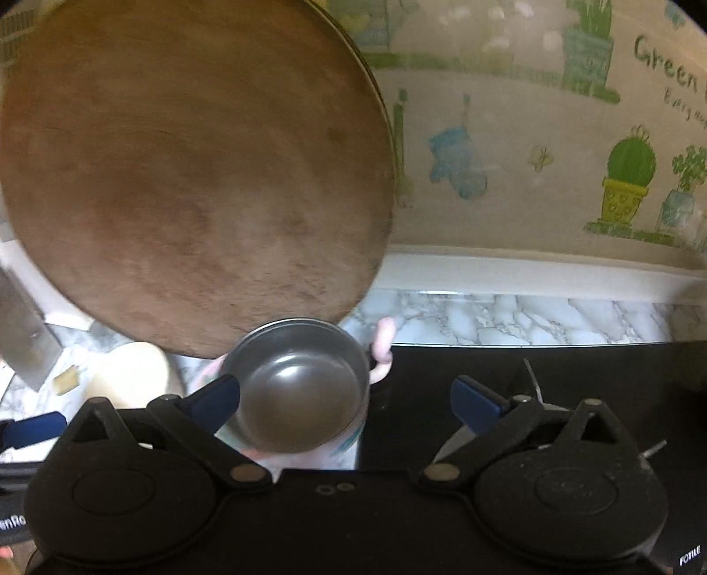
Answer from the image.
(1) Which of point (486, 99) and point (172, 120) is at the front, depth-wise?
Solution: Point (172, 120).
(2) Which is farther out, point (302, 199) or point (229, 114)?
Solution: Point (302, 199).
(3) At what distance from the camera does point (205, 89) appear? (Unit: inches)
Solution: 5.7 inches.
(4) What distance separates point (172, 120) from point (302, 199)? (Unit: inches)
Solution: 3.9 inches.
